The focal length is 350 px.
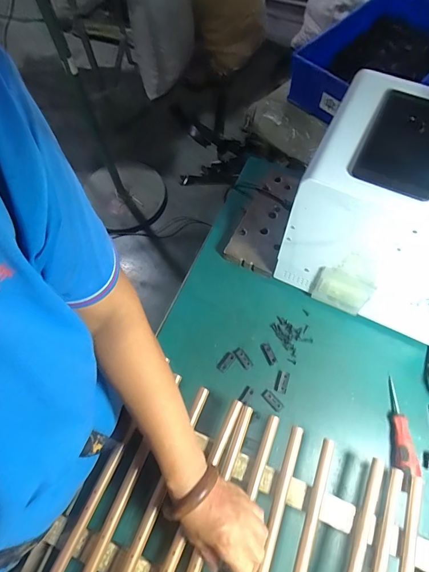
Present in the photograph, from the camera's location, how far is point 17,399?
252mm

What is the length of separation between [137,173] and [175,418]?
1594 mm

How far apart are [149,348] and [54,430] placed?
13.1 cm

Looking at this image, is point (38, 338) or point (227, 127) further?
point (227, 127)

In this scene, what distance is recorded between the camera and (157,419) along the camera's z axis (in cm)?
40.0

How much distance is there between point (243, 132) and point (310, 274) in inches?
65.64

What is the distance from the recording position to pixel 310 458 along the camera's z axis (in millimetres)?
534

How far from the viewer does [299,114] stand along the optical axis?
117.9 cm

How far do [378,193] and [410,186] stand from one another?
0.121 ft

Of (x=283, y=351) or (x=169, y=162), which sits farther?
(x=169, y=162)

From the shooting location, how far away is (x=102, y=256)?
12.81 inches

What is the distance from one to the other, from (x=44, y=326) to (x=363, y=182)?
36.0 cm

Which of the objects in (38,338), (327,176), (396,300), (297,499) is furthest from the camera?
(396,300)

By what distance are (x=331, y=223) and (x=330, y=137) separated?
103 millimetres

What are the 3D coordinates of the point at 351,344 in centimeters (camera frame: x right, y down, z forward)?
(23.8, 10.2, 61.2)

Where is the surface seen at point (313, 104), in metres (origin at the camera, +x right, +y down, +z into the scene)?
(0.335, -0.615, 1.188)

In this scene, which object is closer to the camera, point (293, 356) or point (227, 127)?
point (293, 356)

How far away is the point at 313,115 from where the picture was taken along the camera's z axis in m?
1.173

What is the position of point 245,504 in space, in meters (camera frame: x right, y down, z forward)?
(0.037, 0.263, 0.423)

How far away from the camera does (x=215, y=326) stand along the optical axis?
0.625m

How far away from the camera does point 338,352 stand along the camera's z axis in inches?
23.95

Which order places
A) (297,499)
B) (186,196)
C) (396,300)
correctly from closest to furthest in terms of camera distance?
(297,499), (396,300), (186,196)

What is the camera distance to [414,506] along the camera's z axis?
468 mm
